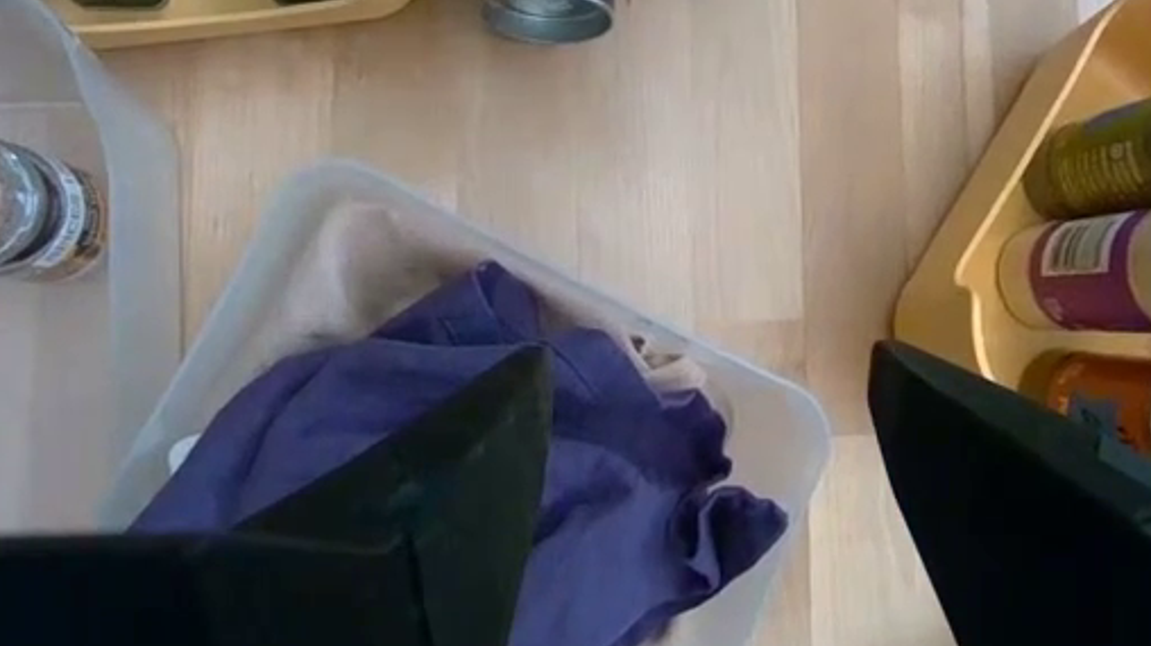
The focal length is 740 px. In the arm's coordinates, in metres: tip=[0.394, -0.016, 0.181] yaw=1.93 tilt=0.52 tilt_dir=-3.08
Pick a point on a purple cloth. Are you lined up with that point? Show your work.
Purple cloth: pixel (615, 454)
Where the gripper would land: (606, 366)
Error right in the picture: about 0.003 m
Error up in the picture: about -0.026 m
Picture right, in the arm's axes = (cos(yaw), sin(yaw)) = (cos(1.93), sin(1.93)) = (-0.352, 0.936)
Picture up, in the arm's axes = (-sin(yaw), cos(yaw)) = (-0.936, -0.352)
Move = error right * picture right + error up * picture up = 0.003 * (-0.352, 0.936) + (-0.026) * (-0.936, -0.352) = (0.023, 0.012) m
Target = tip + move = (0.394, -0.016) + (0.023, 0.012) = (0.417, -0.004) m
Distance to move = sqrt(0.023^2 + 0.012^2) = 0.026 m
Lined up (within 0.02 m)? 0.026 >= 0.02, so no
